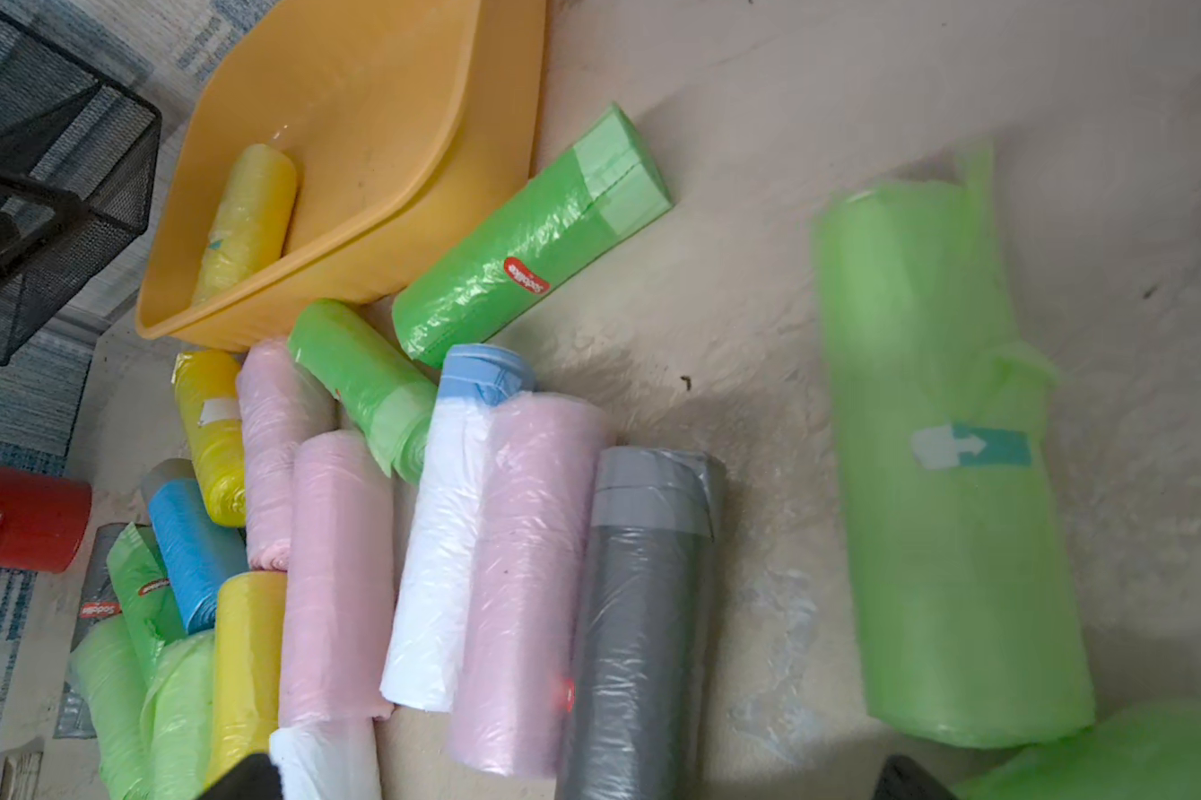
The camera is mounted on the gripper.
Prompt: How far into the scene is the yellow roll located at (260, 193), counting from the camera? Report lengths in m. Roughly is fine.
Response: Maybe 0.48 metres.

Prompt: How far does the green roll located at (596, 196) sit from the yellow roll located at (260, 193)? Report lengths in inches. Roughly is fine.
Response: Approximately 14 inches.

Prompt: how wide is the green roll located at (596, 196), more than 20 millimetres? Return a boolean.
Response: true

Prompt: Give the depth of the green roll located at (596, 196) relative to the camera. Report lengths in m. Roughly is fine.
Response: The depth is 0.26 metres.

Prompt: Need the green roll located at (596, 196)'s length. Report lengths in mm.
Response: It comes to about 148 millimetres.

